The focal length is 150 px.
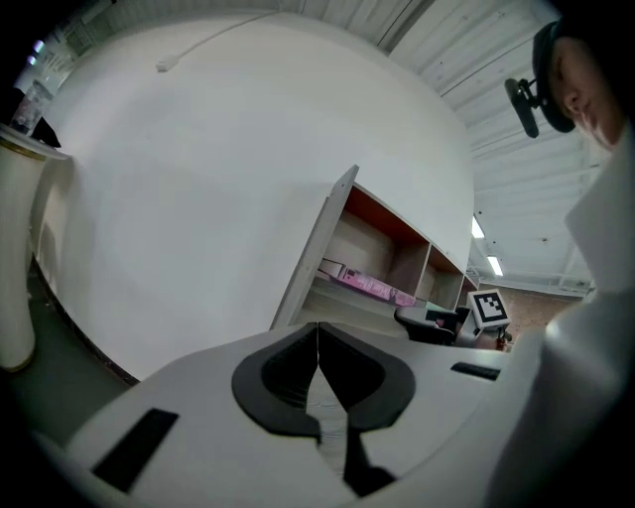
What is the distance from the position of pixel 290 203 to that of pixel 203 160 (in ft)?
0.95

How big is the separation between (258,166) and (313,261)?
313 mm

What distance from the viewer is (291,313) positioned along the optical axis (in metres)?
0.29

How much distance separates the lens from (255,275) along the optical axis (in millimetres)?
380

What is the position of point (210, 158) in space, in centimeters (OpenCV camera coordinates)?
(-30.2, -26.9, 33.5)

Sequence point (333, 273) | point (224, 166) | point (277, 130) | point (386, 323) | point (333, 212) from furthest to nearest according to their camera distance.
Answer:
point (386, 323) → point (277, 130) → point (224, 166) → point (333, 212) → point (333, 273)

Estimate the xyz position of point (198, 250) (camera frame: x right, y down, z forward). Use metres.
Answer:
(-0.310, -0.004, 0.337)

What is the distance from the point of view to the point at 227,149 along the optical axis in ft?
1.14

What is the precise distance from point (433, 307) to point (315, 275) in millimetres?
356

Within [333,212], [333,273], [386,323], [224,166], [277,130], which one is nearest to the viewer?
[333,273]

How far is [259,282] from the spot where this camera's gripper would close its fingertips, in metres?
0.32

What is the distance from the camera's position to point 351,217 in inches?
17.88

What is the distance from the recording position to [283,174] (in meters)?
0.40

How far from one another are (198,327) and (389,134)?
981 millimetres

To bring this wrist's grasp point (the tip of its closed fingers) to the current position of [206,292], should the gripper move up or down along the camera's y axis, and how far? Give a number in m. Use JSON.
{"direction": "down", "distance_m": 0.055}

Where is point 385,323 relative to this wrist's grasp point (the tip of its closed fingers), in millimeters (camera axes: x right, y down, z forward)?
(254, 220, 396)

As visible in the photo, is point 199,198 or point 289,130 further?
point 289,130

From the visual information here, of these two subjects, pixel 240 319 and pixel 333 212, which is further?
pixel 240 319

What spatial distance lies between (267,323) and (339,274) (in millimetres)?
274

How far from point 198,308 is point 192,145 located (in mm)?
478

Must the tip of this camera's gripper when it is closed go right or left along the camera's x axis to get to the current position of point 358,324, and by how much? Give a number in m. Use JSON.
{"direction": "right", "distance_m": 0.137}

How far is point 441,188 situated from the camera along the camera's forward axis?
0.60m

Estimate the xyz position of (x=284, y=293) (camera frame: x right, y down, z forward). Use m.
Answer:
(-0.089, 0.114, 0.402)

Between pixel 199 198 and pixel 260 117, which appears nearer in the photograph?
pixel 199 198

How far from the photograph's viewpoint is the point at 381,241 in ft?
1.60

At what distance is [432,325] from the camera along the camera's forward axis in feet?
0.60

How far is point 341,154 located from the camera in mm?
445
